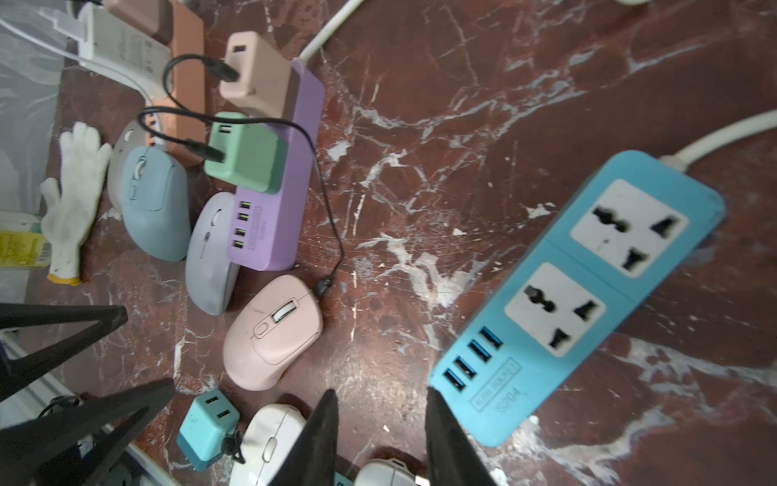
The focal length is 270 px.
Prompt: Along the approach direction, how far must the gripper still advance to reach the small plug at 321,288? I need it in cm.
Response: 12.4

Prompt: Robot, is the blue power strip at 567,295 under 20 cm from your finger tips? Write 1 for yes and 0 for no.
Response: 1

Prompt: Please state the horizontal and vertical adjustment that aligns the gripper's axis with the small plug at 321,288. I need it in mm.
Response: 49 left / 43 down

